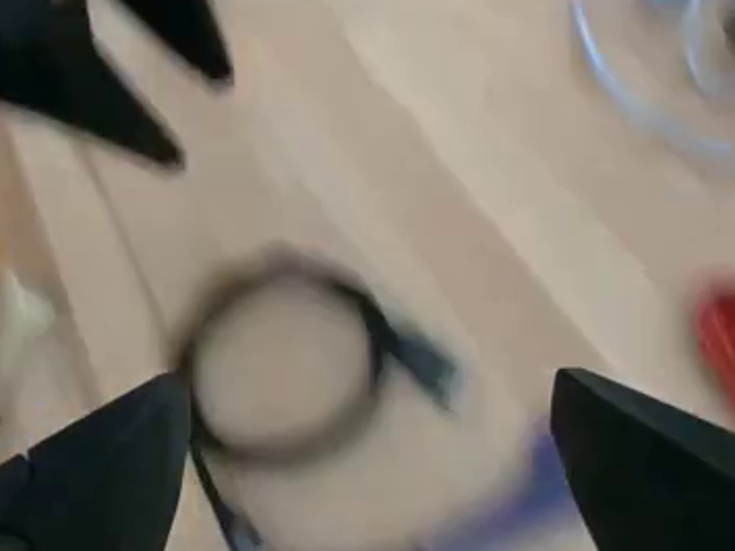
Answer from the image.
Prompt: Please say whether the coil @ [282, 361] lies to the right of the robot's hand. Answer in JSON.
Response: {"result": false}

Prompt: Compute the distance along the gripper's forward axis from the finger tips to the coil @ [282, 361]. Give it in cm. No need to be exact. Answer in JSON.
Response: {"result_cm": 22}

